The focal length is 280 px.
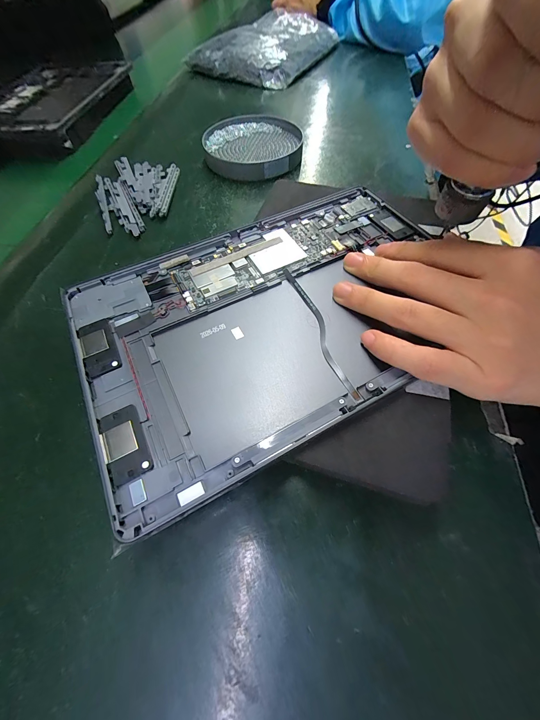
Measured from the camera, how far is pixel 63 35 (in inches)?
22.53

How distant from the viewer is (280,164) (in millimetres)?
302

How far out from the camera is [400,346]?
14.8 cm

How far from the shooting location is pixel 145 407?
15.0cm

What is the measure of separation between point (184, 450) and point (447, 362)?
139 millimetres

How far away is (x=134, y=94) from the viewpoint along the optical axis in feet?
1.504

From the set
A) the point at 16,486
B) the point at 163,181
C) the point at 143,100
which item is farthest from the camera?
the point at 143,100

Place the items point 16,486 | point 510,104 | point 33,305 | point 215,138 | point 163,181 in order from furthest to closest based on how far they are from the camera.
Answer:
1. point 215,138
2. point 163,181
3. point 33,305
4. point 16,486
5. point 510,104

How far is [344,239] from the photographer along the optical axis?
218 millimetres

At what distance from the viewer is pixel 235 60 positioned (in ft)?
1.463

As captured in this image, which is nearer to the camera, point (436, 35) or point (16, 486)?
point (16, 486)

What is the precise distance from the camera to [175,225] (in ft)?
0.893

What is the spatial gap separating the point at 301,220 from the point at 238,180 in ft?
0.417

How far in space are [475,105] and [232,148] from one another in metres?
0.284

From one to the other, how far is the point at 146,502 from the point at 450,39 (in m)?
0.259

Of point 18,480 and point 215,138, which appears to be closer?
point 18,480

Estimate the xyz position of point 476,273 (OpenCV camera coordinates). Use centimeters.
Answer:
(11.2, -4.7, 15.1)

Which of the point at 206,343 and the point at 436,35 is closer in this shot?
the point at 206,343

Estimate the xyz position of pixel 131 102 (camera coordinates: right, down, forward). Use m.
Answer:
(-0.225, -0.416, 0.451)

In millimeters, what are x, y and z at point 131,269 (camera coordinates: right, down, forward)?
(-101, -65, 202)

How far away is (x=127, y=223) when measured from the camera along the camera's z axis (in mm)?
266

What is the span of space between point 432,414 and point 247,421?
98 millimetres

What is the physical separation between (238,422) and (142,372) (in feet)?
0.210
